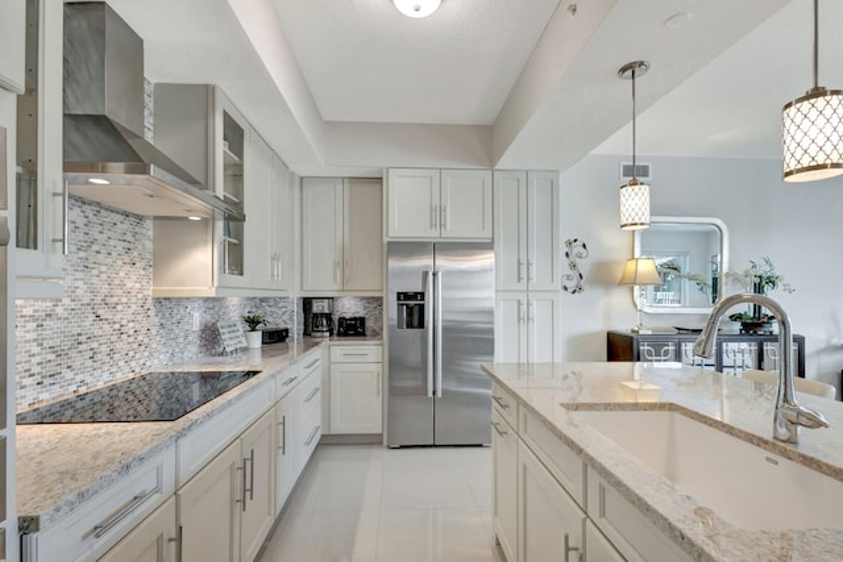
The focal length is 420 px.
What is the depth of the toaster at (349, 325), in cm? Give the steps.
Endpoints: (336, 326), (366, 326)
Actual size ≈ 27.9 cm
Size in the image = 366 − 336 = 30 px
Distance = focal length × actual size ÷ size in the image = 420 × 27.9 ÷ 30 = 390.6 cm
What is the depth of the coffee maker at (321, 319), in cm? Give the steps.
Endpoints: (321, 298), (322, 336)
Actual size ≈ 36.8 cm
Size in the image = √((322 − 321)² + (336 − 298)²) = 38 px
Distance = focal length × actual size ÷ size in the image = 420 × 36.8 ÷ 38 = 406.7 cm
